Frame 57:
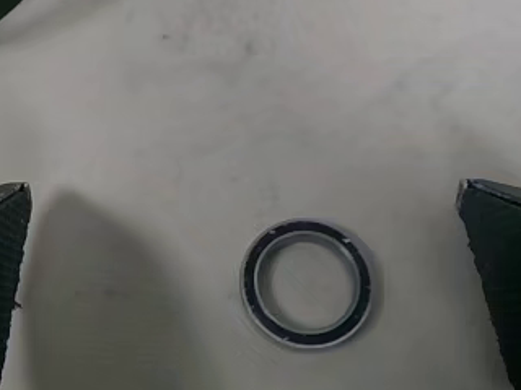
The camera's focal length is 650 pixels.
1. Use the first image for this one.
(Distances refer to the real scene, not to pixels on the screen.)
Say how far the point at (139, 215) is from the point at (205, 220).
11 millimetres.
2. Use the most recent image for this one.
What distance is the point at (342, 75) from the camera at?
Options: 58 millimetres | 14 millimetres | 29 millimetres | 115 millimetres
115 millimetres
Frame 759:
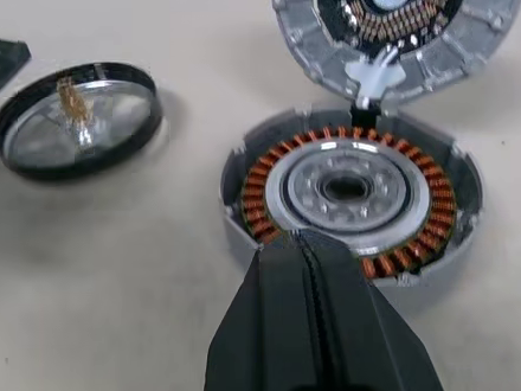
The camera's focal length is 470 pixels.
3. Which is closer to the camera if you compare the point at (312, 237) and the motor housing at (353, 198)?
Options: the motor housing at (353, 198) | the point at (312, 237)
the point at (312, 237)
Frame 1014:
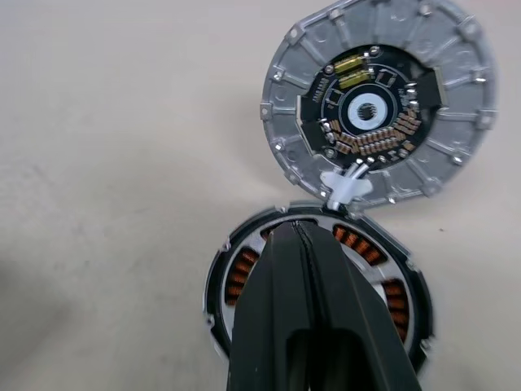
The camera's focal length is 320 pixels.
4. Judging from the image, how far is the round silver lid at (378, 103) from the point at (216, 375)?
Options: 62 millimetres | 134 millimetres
134 millimetres
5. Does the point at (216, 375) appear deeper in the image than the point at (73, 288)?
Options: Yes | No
No
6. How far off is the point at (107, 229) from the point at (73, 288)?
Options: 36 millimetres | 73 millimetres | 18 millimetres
36 millimetres
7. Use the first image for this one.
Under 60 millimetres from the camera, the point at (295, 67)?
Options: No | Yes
No
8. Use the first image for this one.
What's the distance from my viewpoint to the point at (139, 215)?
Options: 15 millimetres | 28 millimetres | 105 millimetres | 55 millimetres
105 millimetres
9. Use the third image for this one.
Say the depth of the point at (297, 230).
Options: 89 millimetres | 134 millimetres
89 millimetres
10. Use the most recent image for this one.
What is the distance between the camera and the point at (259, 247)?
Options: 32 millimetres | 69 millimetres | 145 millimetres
145 millimetres
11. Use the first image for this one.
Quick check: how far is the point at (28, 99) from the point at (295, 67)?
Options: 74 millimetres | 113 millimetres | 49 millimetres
49 millimetres
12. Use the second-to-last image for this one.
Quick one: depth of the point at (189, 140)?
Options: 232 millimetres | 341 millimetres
232 millimetres
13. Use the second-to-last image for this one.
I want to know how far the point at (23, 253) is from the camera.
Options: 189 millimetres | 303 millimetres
189 millimetres
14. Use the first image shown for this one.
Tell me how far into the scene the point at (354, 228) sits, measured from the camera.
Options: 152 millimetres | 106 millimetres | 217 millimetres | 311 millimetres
106 millimetres
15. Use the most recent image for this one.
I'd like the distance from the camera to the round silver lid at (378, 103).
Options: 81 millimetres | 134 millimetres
134 millimetres
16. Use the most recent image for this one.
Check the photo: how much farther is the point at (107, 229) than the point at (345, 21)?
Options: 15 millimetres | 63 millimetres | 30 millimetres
63 millimetres
